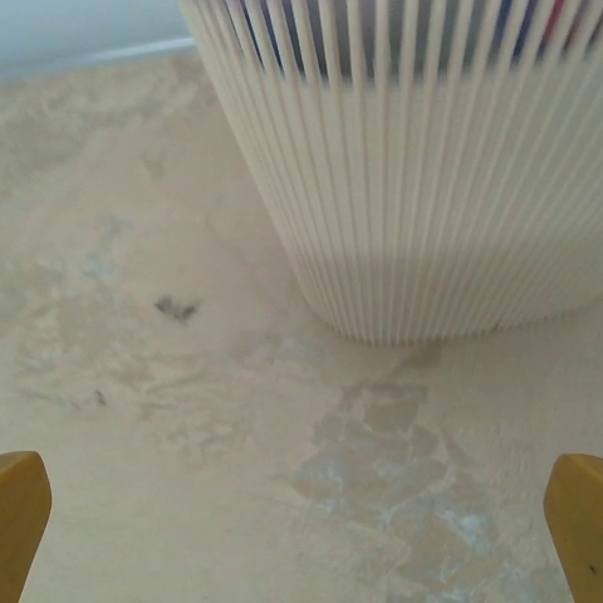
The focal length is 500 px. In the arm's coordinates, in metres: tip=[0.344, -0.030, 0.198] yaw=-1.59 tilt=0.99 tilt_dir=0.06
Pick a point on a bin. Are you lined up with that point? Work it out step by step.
Bin: at (459, 163)
Spot straight below the gripper: (341, 541)
Gap right in the picture ≈ 0.050 m
Gap up in the picture ≈ 0.104 m
Picture right, in the arm's axes = (cos(yaw), sin(yaw)) = (cos(-1.59), sin(-1.59)) = (-0.019, -1.000)
Picture up, in the arm's axes = (-sin(yaw), cos(yaw)) = (1.000, -0.019)
Move = gap right · picture right + gap up · picture up = 0.050 · (-0.019, -1.000) + 0.104 · (1.000, -0.019) = (0.103, -0.052) m
Goal = tip + move = (0.344, -0.030) + (0.103, -0.052) = (0.447, -0.082) m
Length of the move = √(0.103² + (-0.052)²) = 0.115 m
Lined up (within 0.02 m)? 0.115 ≥ 0.02, so no
